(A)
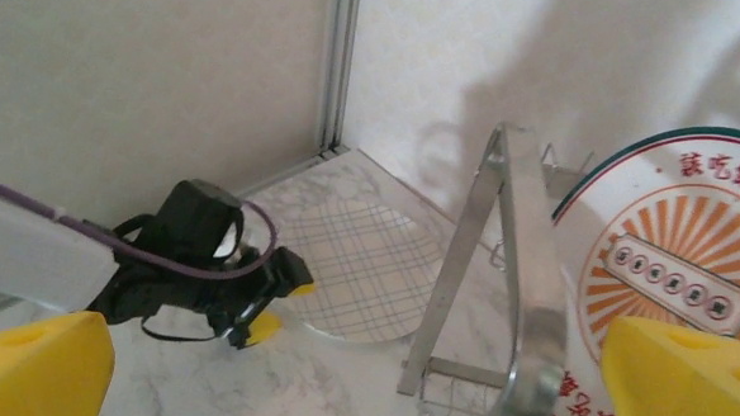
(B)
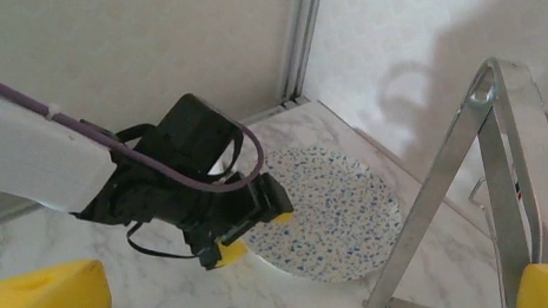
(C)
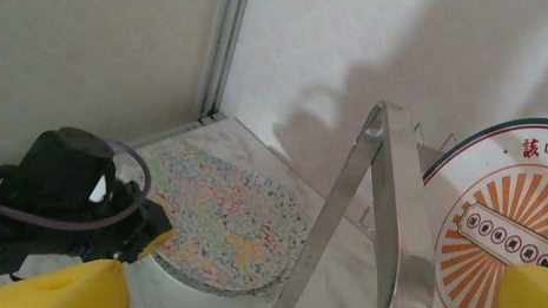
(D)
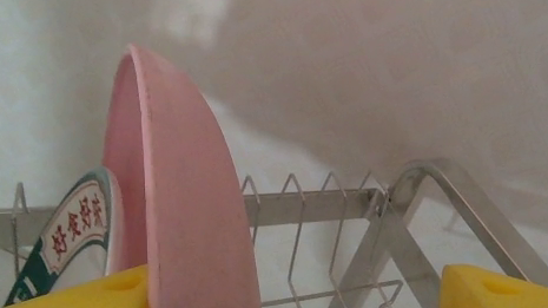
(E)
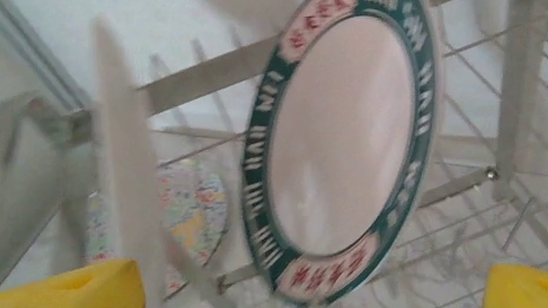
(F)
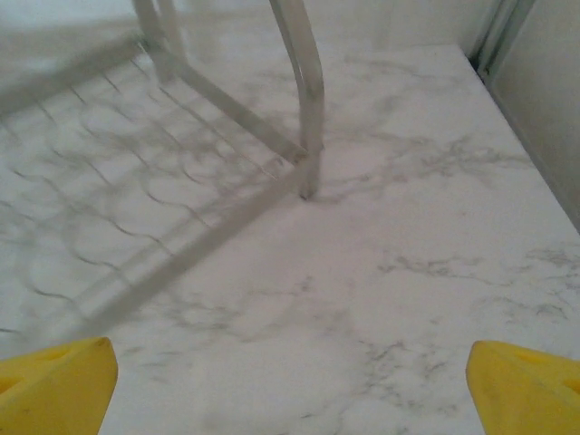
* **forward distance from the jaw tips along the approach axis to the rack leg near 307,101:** 21.1 cm
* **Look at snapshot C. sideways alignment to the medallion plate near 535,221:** right by 13.5 cm
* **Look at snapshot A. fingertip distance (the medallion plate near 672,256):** 23.5 cm
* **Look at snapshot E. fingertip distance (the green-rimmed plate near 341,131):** 15.7 cm
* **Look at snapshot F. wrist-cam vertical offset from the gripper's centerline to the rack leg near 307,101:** up by 4.2 cm
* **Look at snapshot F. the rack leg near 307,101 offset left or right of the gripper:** right by 1.0 cm
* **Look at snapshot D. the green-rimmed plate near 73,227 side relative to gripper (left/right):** left
